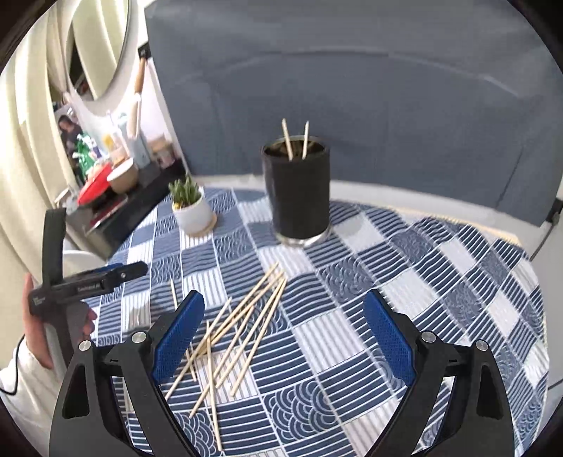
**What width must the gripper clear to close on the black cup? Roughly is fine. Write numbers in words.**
ten centimetres

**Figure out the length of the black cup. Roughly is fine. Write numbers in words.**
nineteen centimetres

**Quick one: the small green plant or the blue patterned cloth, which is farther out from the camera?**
the small green plant

